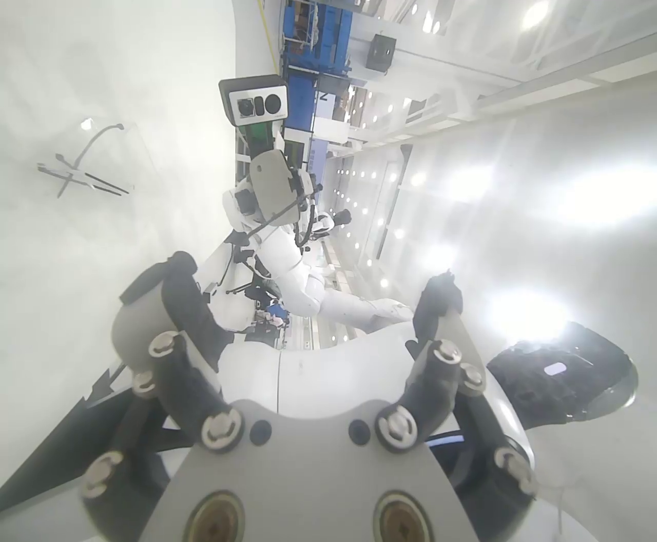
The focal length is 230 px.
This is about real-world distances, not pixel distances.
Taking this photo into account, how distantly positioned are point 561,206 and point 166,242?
16.393 feet

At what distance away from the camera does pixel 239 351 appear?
45.4 cm

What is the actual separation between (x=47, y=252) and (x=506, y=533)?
338 millimetres

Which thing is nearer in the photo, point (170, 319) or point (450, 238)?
point (170, 319)

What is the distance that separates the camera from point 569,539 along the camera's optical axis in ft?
0.900

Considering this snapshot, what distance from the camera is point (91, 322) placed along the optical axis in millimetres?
264

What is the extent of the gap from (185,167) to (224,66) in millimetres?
323

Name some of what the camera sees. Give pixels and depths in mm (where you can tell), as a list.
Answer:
- table (52, 282): 216 mm
- loose ties (84, 174)
- zip tie (282, 211)

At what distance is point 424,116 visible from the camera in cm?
509.6

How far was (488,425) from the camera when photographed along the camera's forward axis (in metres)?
0.069

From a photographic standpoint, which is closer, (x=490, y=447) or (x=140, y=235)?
(x=490, y=447)

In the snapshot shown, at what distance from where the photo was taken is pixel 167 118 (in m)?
0.364

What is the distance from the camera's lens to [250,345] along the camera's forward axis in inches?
18.78

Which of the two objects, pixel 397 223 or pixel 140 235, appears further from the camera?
pixel 397 223

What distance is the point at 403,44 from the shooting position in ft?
13.548

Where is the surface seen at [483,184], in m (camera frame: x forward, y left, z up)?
(4.374, -3.193, 1.629)

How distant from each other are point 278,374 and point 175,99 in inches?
19.74

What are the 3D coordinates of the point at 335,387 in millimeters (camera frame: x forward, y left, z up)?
(404, -34, -208)
